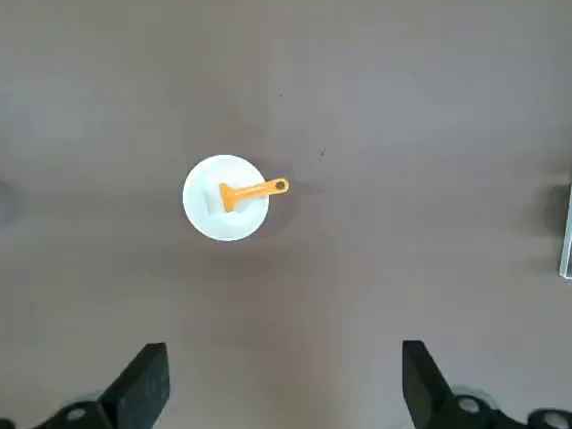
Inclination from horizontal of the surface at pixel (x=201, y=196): 51°
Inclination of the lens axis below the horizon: 79°
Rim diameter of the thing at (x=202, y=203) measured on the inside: 10.9 centimetres
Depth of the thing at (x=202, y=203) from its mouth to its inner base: 3.4 centimetres
